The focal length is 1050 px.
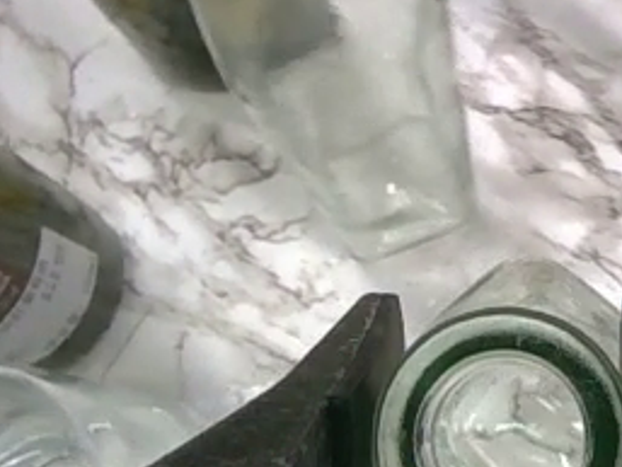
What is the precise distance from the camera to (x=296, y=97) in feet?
0.890

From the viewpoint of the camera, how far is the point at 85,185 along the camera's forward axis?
44.4 centimetres

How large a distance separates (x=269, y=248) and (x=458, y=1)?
0.127 meters

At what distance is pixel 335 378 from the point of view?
0.113 metres

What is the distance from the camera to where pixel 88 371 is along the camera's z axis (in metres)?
0.426

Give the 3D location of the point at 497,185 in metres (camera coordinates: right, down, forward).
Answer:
(0.074, -0.019, 0.412)

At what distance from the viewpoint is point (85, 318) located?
1.303ft

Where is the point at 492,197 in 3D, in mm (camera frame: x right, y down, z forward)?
(72, -14, 411)

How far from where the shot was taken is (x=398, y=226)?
1.294 ft

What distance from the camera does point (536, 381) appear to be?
12.1 centimetres

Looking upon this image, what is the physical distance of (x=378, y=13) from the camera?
246 millimetres

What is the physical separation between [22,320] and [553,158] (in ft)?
0.650

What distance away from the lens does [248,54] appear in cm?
25.5

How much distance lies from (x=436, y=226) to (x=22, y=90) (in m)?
0.180

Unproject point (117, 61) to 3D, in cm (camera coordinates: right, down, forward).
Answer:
(-7.6, -7.1, 45.5)

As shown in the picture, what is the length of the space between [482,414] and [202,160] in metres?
0.327

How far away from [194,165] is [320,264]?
0.066 meters
